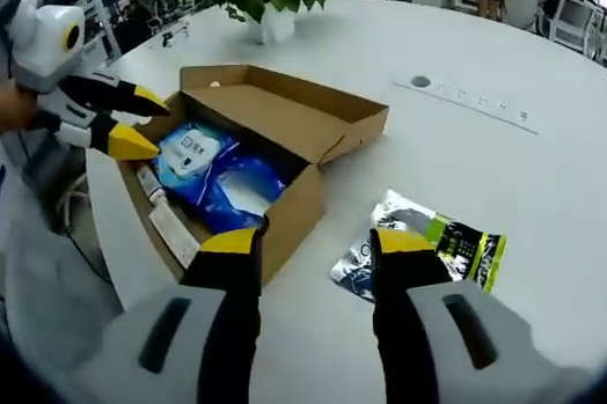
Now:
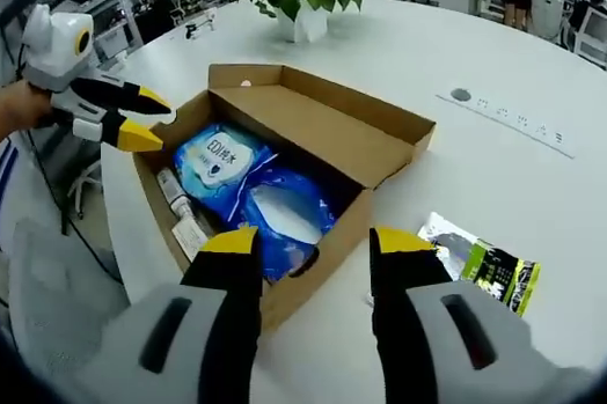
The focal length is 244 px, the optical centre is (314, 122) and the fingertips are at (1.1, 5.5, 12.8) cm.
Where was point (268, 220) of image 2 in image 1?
[231, 200]
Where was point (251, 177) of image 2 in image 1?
[217, 164]
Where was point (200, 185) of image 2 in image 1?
[175, 177]
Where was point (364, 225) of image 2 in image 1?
[318, 201]
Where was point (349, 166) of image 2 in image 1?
[301, 147]
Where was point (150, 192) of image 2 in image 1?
[132, 190]
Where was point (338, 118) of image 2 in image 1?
[297, 109]
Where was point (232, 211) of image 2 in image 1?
[200, 195]
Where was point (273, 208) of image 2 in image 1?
[236, 190]
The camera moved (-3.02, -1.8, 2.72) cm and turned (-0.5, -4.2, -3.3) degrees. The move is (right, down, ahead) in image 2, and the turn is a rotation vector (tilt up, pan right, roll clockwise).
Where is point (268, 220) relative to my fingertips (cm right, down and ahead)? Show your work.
Match in image 1: (231, 200)
Lens distortion: small
Without the rotation = (231, 200) rotated by (0.5, 4.2, 3.3) degrees = (247, 192)
Parallax in y = 192 - 220 = -28 px
Pixels from centre = 192 - 122 = 70 px
Depth = (focal length · move down - pixels from centre · move ahead) / parallax = (244 · (-1.8) - 70 · 2.72) / (-28) = (-439.2 - 190.4) / (-28) = -629.6 / (-28) = 22.5 cm
Right of the camera ≈ -4.6 cm
Down from the camera ≈ 9.7 cm
Offset = (right, down, depth) - fingertips = (-4.6, 9.7, 22.5) - (1.1, 5.5, 12.8) = (-5.7, 4.2, 9.7) cm
Between the fingers? no
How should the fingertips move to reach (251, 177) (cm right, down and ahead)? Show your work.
Match in image 1: (217, 164)
Lens distortion: small
Without the rotation = (217, 164) rotated by (0.5, 4.2, 3.3) degrees = (235, 156)
Parallax in y = 156 - 177 = -21 px
Pixels from centre = 156 - 122 = 34 px
Depth = (focal length · move down - pixels from centre · move ahead) / parallax = (244 · (-1.8) - 34 · 2.72) / (-21) = (-439.2 - 92.48) / (-21) = -531.68 / (-21) = 25.3 cm
Right of the camera ≈ -6.8 cm
Down from the camera ≈ 5.9 cm
Offset = (right, down, depth) - fingertips = (-6.8, 5.9, 25.3) - (1.1, 5.5, 12.8) = (-7.9, 0.4, 12.5) cm
Between the fingers? no
